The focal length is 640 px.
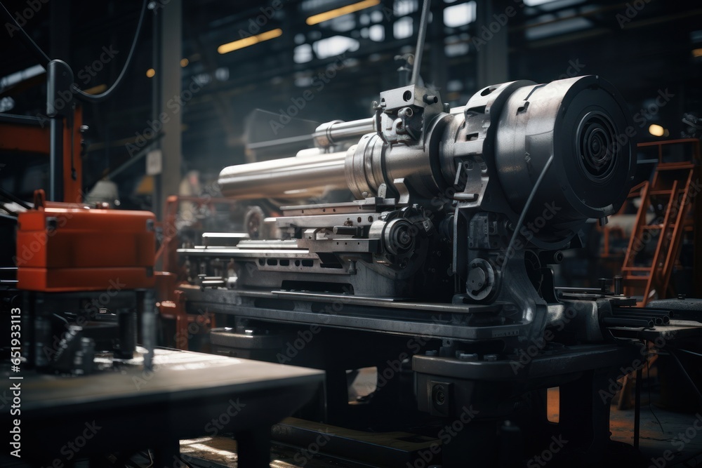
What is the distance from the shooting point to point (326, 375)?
380 centimetres

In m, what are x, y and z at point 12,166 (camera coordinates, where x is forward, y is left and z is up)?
(6.32, 3.34, 0.67)

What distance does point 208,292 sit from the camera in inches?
159

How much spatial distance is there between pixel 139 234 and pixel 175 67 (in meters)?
6.23

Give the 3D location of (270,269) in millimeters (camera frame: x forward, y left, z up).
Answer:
(3691, 463, -206)

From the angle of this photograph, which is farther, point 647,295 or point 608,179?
point 647,295

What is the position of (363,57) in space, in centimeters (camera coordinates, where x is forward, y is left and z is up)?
(967, -19, 267)

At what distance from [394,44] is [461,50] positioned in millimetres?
1375

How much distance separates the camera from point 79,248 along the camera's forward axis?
1.64 m

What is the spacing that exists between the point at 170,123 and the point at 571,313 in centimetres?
571

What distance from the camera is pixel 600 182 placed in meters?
2.91

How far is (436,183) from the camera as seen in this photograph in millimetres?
3088

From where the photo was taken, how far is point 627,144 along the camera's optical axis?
3049mm

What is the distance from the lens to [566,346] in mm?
2881

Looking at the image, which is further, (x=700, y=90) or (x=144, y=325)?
(x=700, y=90)

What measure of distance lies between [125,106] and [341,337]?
30.7 ft

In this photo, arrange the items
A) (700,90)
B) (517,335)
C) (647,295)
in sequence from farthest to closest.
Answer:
(700,90), (647,295), (517,335)

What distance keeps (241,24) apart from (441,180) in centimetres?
879

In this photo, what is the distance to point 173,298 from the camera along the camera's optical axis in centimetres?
525

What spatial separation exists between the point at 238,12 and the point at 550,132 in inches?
356

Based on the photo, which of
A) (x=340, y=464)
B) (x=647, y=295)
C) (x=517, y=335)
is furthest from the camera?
(x=647, y=295)

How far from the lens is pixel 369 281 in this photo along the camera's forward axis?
3.13m
